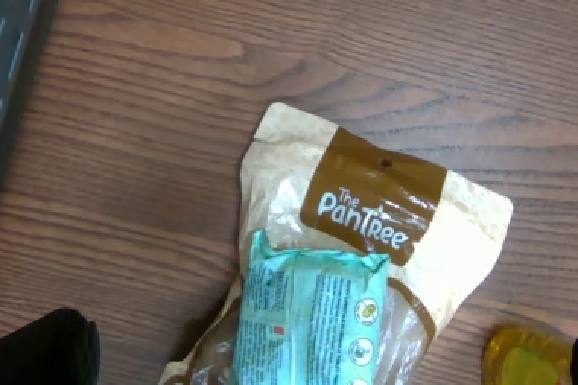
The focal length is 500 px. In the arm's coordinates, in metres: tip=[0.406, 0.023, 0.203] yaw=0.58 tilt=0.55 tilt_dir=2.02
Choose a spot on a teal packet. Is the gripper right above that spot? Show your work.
Teal packet: at (306, 350)
Going straight down, the gripper lands at: (300, 257)
Gap right in the picture: about 0.003 m
Gap up in the picture: about -0.045 m
Picture right, in the arm's axes = (cos(yaw), sin(yaw)) = (cos(0.58), sin(0.58)) = (0.836, 0.548)
Picture up, in the arm's axes = (-sin(yaw), cos(yaw)) = (-0.548, 0.836)
Move = gap right * picture right + gap up * picture up = 0.003 * (0.836, 0.548) + (-0.045) * (-0.548, 0.836) = (0.027, -0.036) m
Target = tip + move = (0.406, 0.023) + (0.027, -0.036) = (0.433, -0.013) m
Length of the move = sqrt(0.027^2 + (-0.036)^2) = 0.045 m
Lined up (within 0.02 m)? 0.045 >= 0.02, so no
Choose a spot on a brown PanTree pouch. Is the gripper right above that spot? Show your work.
Brown PanTree pouch: at (341, 194)
Going straight down, the gripper lands at: (300, 257)
Gap right in the picture: about 0.022 m
Gap up in the picture: about 0.032 m
Picture right, in the arm's axes = (cos(yaw), sin(yaw)) = (cos(0.58), sin(0.58)) = (0.836, 0.548)
Picture up, in the arm's axes = (-sin(yaw), cos(yaw)) = (-0.548, 0.836)
Move = gap right * picture right + gap up * picture up = 0.022 * (0.836, 0.548) + 0.032 * (-0.548, 0.836) = (0.001, 0.039) m
Target = tip + move = (0.406, 0.023) + (0.001, 0.039) = (0.407, 0.062) m
Length of the move = sqrt(0.001^2 + 0.039^2) = 0.039 m
Lined up (within 0.02 m)? 0.039 >= 0.02, so no
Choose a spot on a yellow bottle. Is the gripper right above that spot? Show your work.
Yellow bottle: at (527, 365)
Going straight down, the gripper lands at: (300, 257)
Gap right in the picture: about 0.122 m
Gap up in the picture: about -0.058 m
Picture right, in the arm's axes = (cos(yaw), sin(yaw)) = (cos(0.58), sin(0.58)) = (0.836, 0.548)
Picture up, in the arm's axes = (-sin(yaw), cos(yaw)) = (-0.548, 0.836)
Move = gap right * picture right + gap up * picture up = 0.122 * (0.836, 0.548) + (-0.058) * (-0.548, 0.836) = (0.134, 0.018) m
Target = tip + move = (0.406, 0.023) + (0.134, 0.018) = (0.540, 0.041) m
Length of the move = sqrt(0.134^2 + 0.018^2) = 0.135 m
Lined up (within 0.02 m)? 0.135 >= 0.02, so no
